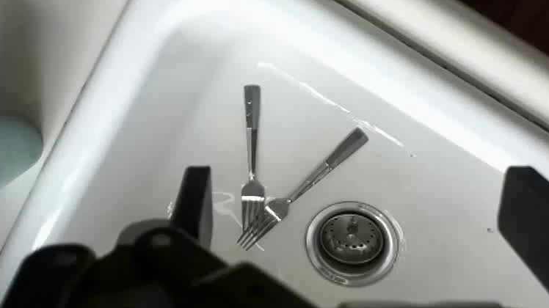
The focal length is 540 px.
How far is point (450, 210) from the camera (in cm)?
64.3
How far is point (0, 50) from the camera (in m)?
0.501
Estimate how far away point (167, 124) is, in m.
0.628
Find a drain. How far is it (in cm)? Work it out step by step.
Pixel: (351, 236)
Edges: (310, 223), (392, 264)
Size in pixels = √((392 - 310)² + (264 - 223)²) = 92 px
Real size ≈ 11.5 cm
Distance from the camera = focal length · real size / size in pixels = 540 · 11.5 / 92 = 67.5 cm
